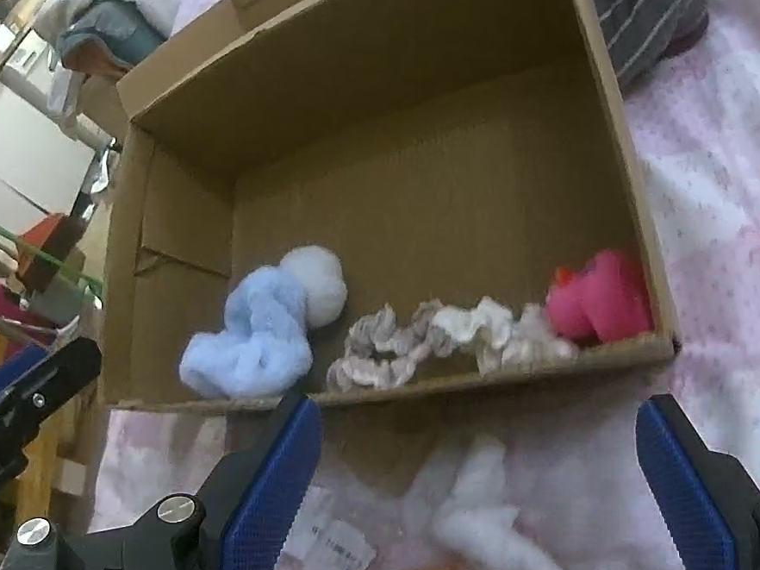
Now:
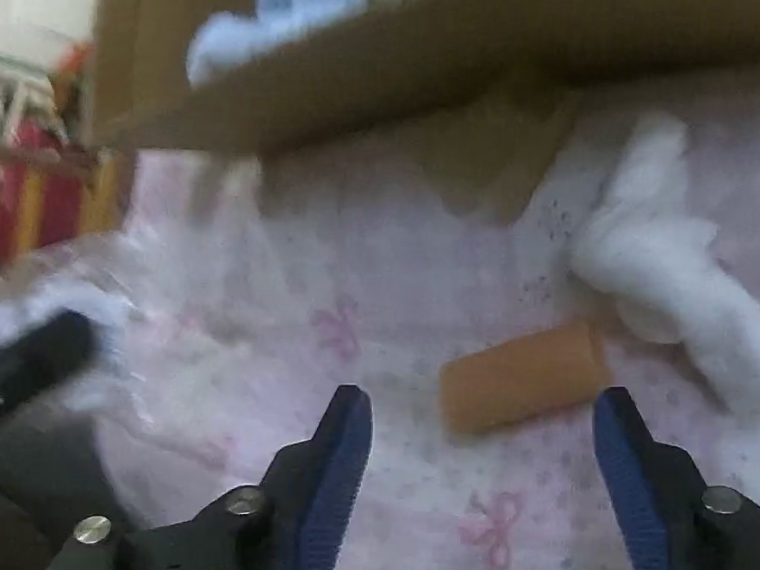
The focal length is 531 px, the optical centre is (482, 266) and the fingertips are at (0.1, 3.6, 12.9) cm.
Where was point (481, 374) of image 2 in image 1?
out of view
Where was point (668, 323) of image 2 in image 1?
[485, 569]
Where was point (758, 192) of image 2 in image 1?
[551, 481]
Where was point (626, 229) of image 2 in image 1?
[458, 515]
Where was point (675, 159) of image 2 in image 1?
[496, 465]
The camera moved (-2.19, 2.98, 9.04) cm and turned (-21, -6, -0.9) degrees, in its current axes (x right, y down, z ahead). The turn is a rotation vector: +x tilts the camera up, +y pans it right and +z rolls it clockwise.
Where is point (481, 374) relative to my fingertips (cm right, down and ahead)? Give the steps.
In image 1: out of view, so can't triangulate
Depth ≈ 15.2 cm
Right of the camera = (x − centre x) × depth / focal length = (481 − 482) × 15.2 / 531 = 0.0 cm
Down from the camera = (y − centre y) × depth / focal length = (374 − 266) × 15.2 / 531 = 3.1 cm
From the fingertips = (right, down, depth) − fingertips = (0.0, 3.1, 15.2) − (0.1, 3.6, 12.9) = (-0.1, -0.5, 2.3) cm
If I closed now, would that point be between the fingertips? no
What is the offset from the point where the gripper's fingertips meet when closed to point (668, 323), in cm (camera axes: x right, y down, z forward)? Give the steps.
In image 1: (485, 569)
Lens distortion: significant, but it mostly cancels in the depth
Corrected for the turn = (485, 569) rotated by (21, 6, 0.9) degrees = (535, 349)
Parallax in x = 535 − 668 = -133 px
Pixels from centre = 535 − 482 = 53 px
Depth = (focal length × move right − pixels from centre × move ahead) / parallax = (531 × (-2.19) − 53 × 9.04) / (-133) = (-1162.89 − 479.12) / (-133) = -1642.01 / (-133) = 12.3 cm
Right of the camera ≈ 4.5 cm
Down from the camera ≈ 1.4 cm
From the fingertips = (right, down, depth) − fingertips = (4.5, 1.4, 12.3) − (0.1, 3.6, 12.9) = (4.4, -2.2, -0.6) cm
If I closed now, would that point be between the fingertips? no
